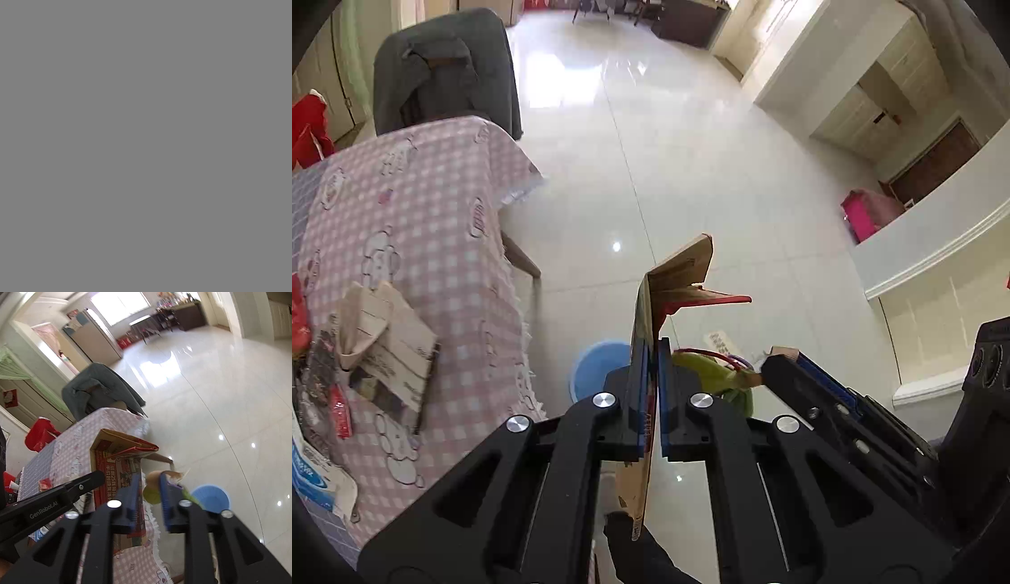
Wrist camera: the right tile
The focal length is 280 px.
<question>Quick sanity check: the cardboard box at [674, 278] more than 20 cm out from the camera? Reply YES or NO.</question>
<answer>NO</answer>
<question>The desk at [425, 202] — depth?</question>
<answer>Maybe 24.3 cm.</answer>
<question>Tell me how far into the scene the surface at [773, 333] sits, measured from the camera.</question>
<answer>The depth is 120.2 cm.</answer>
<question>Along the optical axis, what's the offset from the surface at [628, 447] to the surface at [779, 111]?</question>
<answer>Roughly 234.2 cm.</answer>
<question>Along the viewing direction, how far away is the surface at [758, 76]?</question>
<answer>It's about 210.3 cm away.</answer>
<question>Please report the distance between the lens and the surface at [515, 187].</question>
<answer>It's about 49.5 cm away.</answer>
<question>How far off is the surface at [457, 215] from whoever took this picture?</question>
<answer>Around 25.2 cm.</answer>
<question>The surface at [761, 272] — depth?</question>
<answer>Looks like 131.8 cm.</answer>
